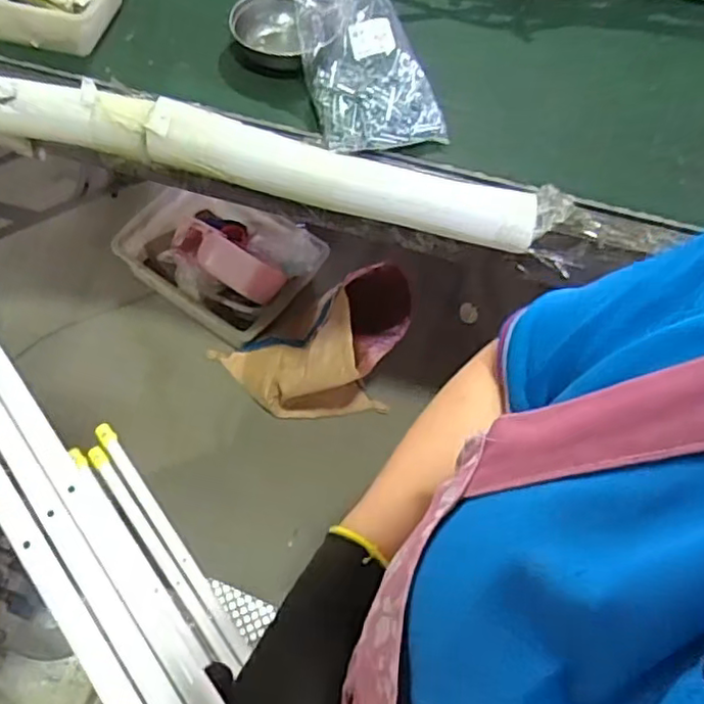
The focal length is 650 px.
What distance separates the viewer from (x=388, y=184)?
799mm

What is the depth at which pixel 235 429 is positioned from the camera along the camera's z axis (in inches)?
60.81

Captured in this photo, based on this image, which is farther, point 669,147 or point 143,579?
point 669,147

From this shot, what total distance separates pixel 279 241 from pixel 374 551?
4.527 ft

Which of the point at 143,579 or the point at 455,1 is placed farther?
the point at 455,1

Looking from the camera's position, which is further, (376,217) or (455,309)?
(455,309)

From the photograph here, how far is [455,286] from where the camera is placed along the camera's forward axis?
5.914ft

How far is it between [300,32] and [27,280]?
1150 mm

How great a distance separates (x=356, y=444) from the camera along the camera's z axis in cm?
159.0

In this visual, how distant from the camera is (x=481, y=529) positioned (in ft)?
0.81

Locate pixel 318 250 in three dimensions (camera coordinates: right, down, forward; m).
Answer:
(-0.093, -0.261, 1.665)

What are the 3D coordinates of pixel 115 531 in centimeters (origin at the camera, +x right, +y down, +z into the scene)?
(-29.2, 22.1, 77.5)

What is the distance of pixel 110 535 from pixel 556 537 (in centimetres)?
67.3

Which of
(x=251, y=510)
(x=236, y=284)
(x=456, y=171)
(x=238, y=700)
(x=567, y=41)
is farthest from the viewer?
(x=236, y=284)

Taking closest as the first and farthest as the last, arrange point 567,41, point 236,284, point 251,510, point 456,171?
point 456,171
point 567,41
point 251,510
point 236,284

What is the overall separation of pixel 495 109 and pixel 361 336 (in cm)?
60.0

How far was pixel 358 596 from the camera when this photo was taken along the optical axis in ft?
1.21

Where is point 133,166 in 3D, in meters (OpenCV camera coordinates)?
(-0.297, -0.252, 0.841)

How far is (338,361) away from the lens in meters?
1.31

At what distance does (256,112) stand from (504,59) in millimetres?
390

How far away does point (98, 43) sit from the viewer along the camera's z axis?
864mm

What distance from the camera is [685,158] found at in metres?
0.90

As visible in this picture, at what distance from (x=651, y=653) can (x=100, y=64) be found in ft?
2.99
